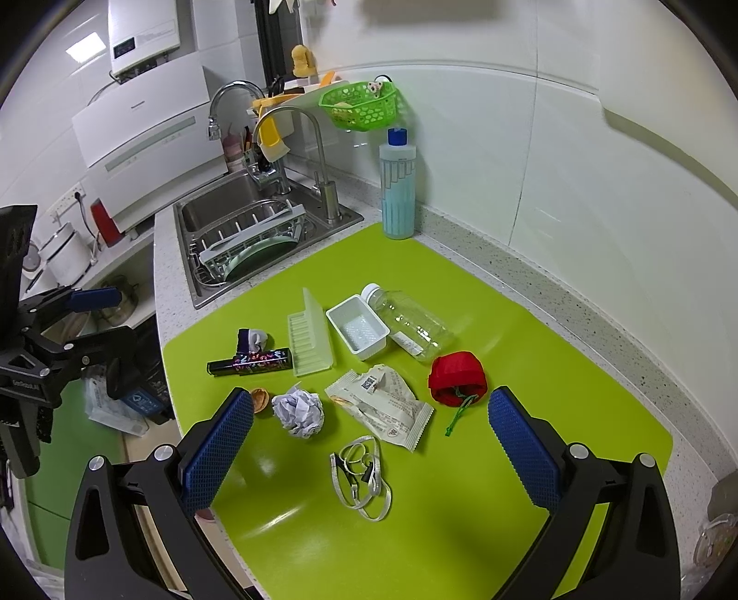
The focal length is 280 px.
The distance between the lens and the spot at pixel [288, 229] is 20.9 inches.
The distance from the camera to the spot at pixel [371, 459] is 10.9 inches.
The distance from the camera to the spot at pixel [158, 424] comes out to 43.7 inches.
